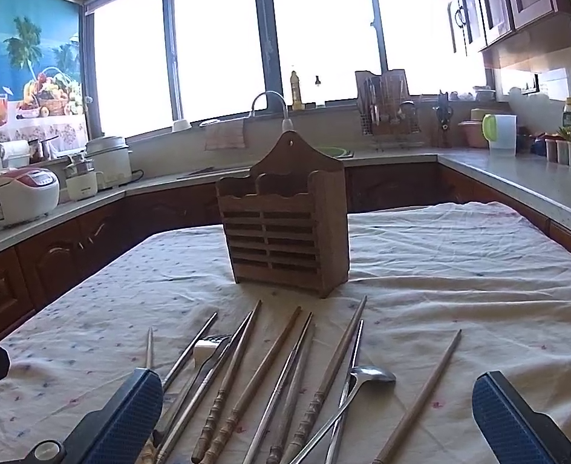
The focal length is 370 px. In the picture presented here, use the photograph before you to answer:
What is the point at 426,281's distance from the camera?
397 mm

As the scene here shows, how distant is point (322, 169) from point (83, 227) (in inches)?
51.06

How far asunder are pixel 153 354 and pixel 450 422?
26.8 cm

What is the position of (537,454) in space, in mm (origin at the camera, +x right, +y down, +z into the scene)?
(55, 48, 57)

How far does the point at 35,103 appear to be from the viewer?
5.879ft

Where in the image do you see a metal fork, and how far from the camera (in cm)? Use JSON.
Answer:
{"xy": [211, 348], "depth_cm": 31.8}

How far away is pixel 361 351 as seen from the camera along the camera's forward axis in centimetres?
29.5

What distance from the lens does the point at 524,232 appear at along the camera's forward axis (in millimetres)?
515

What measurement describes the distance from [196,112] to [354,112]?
1019mm

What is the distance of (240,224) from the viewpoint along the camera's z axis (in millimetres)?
456

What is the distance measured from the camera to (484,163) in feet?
3.322

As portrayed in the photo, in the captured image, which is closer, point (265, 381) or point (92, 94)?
point (265, 381)

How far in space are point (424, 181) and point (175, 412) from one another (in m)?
1.379

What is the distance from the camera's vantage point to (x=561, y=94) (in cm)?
113.1

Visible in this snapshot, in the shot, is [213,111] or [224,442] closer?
[224,442]

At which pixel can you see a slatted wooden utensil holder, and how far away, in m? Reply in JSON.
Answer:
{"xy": [287, 227], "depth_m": 0.413}

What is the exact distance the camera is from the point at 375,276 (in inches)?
17.39

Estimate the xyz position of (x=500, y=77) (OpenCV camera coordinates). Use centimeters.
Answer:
(122.0, -93.5, 177.5)

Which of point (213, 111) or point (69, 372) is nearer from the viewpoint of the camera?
point (69, 372)

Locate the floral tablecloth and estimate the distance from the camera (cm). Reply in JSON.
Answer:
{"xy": [519, 309], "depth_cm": 30.0}
